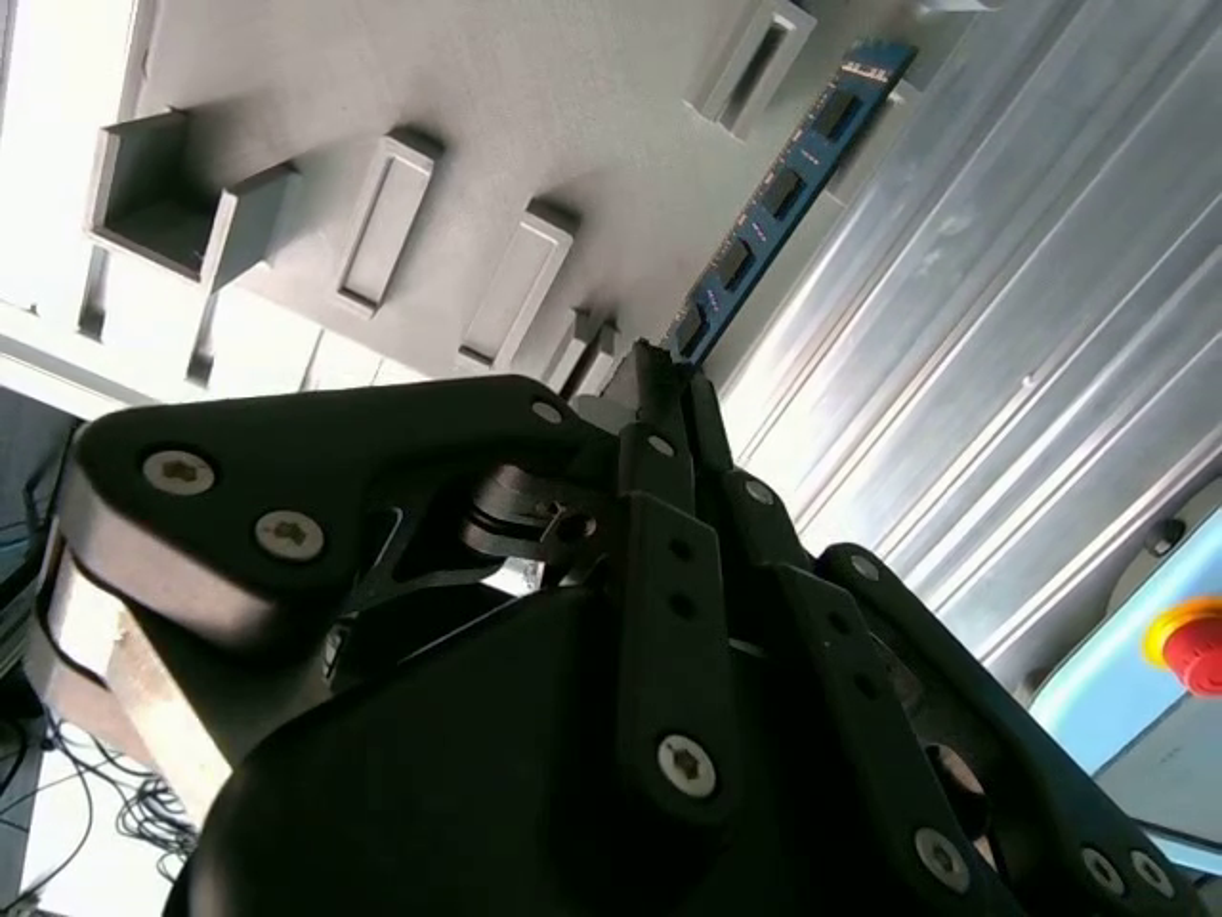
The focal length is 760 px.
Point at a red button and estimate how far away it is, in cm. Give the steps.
Pixel: (1186, 663)
Edge pixels: (1192, 621), (1192, 692)
Size in the image = 692 - 621 = 71 px
True size ≈ 2.6 cm
Distance from the camera = focal length · true size / size in the image = 760 · 2.6 / 71 = 27.8 cm
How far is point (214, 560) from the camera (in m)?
0.069
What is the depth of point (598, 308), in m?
0.261
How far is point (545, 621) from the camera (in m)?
0.083
